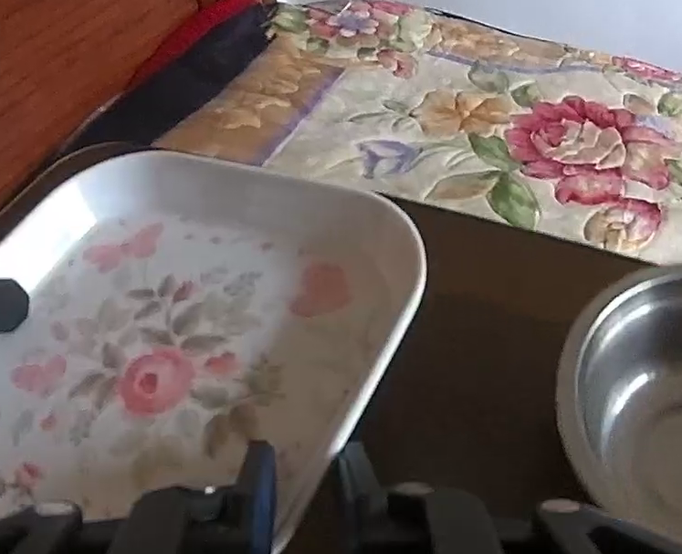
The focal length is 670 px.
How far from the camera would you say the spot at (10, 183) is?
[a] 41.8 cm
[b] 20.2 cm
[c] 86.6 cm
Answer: [c] 86.6 cm
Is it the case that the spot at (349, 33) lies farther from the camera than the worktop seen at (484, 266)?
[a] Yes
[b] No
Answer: [a] Yes
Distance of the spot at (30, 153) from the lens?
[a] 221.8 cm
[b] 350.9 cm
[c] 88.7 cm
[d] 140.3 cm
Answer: [c] 88.7 cm
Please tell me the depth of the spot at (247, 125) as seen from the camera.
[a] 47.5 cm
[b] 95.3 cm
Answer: [b] 95.3 cm
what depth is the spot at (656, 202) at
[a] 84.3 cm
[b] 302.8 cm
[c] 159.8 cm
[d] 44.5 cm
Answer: [a] 84.3 cm
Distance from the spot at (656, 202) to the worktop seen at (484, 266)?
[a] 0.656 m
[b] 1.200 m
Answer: [a] 0.656 m
